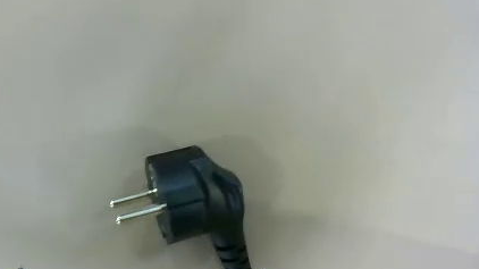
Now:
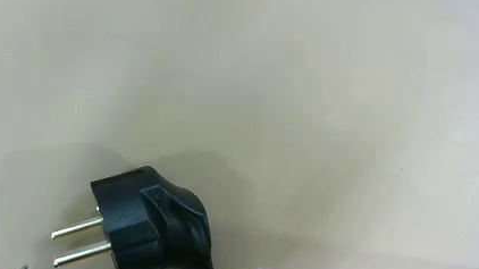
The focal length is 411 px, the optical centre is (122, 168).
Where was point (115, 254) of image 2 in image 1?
[169, 212]
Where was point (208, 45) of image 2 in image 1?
[240, 49]
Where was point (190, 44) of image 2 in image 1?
[225, 48]
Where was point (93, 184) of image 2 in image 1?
[149, 158]
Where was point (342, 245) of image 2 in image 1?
[350, 221]
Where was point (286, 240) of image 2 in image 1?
[302, 214]
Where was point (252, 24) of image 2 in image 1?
[275, 33]
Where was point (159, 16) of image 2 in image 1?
[201, 24]
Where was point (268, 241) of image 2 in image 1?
[287, 214]
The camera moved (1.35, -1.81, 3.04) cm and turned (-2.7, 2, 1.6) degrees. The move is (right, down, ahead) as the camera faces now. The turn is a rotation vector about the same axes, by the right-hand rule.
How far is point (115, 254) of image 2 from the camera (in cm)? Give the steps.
Same point in image 1: (169, 212)
Lens distortion: small
With the camera's turn undone = (169, 212) rotated by (2.7, -2, -1.6) degrees = (155, 191)
Shift in y = 191 − 254 = -63 px
Pixels from centre = 191 − 168 = 23 px
Depth = (focal length × move down − pixels from centre × move ahead) ÷ shift = (411 × (-1.81) − 23 × 3.04) ÷ (-63) = (-743.91 − 69.92) ÷ (-63) = -813.83 ÷ (-63) = 12.9 cm
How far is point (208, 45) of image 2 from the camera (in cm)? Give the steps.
Same point in image 1: (240, 49)
Lens distortion: too large to triangulate
Estimated depth ≈ 13.5 cm
